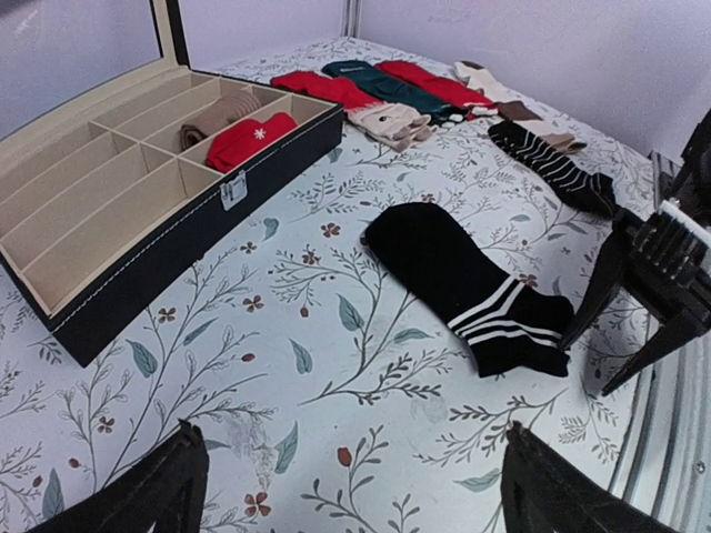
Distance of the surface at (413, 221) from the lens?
Around 0.301 meters.

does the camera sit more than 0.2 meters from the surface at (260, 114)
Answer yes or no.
yes

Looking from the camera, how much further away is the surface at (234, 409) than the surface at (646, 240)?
Around 0.064 meters, I think.

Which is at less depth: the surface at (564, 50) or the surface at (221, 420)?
The closer one is the surface at (221, 420).

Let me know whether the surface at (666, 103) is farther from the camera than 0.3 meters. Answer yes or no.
yes

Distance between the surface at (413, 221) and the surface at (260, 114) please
Just about 0.194 meters.

